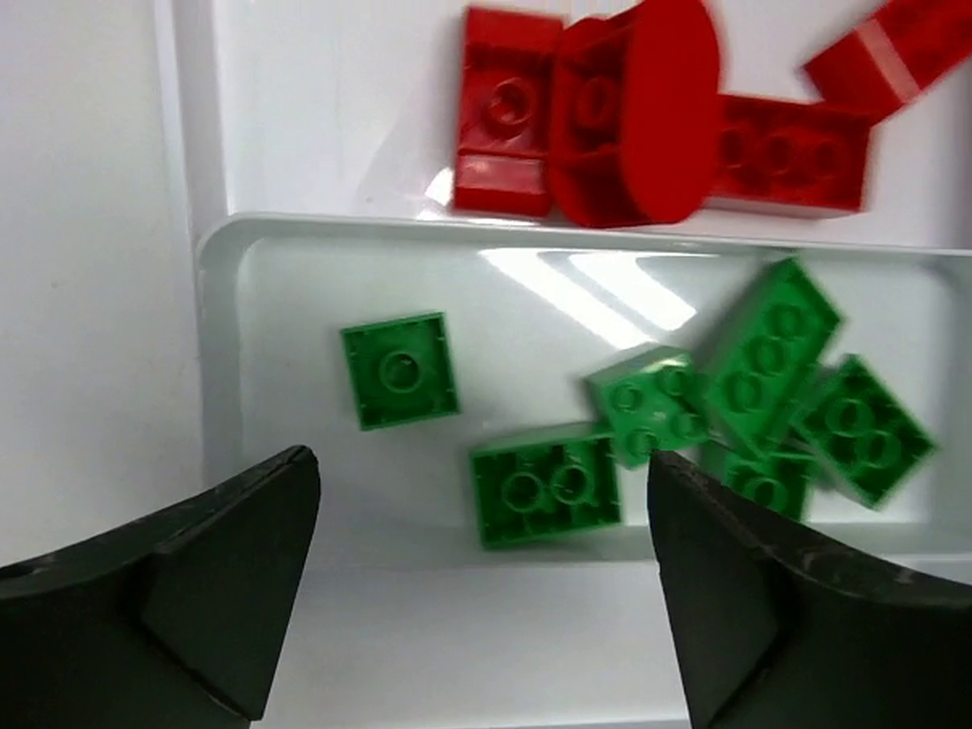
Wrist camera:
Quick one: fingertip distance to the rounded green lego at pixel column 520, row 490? The rounded green lego at pixel column 520, row 490 lies roughly 0.058 metres from the fingertips.
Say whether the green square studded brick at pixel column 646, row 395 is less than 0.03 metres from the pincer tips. No
